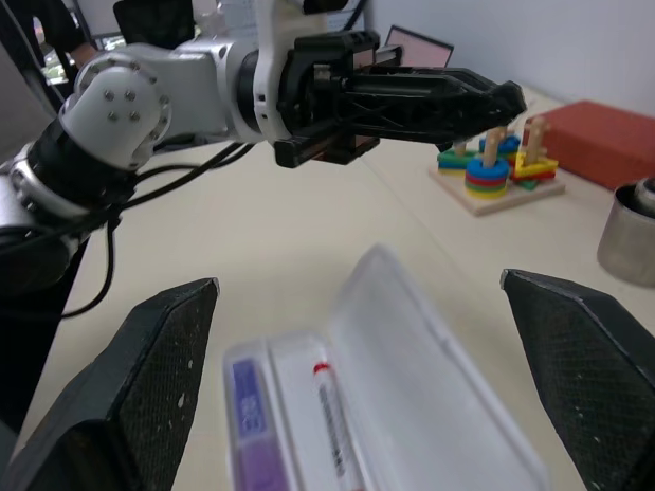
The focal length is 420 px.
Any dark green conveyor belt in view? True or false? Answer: false
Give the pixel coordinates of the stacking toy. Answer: (498, 173)
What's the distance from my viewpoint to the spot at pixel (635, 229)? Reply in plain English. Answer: The spot at pixel (635, 229) sits 35.8 centimetres from the camera.
